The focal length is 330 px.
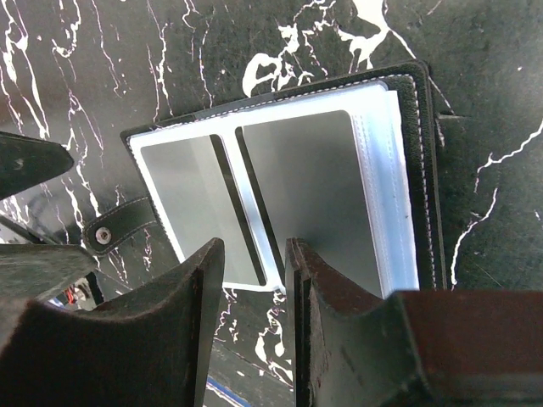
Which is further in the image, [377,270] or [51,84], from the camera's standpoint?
[51,84]

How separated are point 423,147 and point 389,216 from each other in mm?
27

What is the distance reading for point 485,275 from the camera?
125 millimetres

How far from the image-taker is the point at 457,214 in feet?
0.395

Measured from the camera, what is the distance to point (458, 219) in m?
0.121

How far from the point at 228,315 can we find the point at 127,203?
0.340ft

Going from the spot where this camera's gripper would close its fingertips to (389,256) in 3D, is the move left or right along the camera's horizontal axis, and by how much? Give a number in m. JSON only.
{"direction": "right", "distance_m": 0.054}

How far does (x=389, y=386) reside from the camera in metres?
0.042

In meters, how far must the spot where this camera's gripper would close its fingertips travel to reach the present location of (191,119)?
0.072

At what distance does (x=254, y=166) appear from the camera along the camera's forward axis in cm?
14.5

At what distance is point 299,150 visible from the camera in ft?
0.423

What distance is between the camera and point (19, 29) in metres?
0.211

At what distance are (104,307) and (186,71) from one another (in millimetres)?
118

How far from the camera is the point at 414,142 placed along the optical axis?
0.112 meters

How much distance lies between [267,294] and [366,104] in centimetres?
13.1

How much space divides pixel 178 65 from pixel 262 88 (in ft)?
0.155

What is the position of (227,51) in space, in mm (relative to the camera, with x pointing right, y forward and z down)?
(-19, 140, -65)

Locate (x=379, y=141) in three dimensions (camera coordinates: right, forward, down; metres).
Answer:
(0.036, 0.112, -0.022)

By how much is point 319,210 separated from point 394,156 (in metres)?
0.038

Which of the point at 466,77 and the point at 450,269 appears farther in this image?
the point at 450,269

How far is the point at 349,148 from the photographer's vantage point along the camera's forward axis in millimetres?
117

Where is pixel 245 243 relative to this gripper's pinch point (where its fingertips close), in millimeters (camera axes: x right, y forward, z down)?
(-5, 22, 2)

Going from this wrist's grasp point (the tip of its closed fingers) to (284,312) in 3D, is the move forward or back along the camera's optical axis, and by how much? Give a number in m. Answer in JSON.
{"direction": "forward", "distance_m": 0.051}

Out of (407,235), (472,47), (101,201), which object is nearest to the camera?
(472,47)

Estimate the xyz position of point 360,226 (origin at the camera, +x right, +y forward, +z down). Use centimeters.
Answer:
(3.5, 13.1, 0.8)

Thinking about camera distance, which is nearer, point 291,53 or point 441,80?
point 441,80

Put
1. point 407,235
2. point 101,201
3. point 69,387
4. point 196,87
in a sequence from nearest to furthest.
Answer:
1. point 69,387
2. point 407,235
3. point 196,87
4. point 101,201
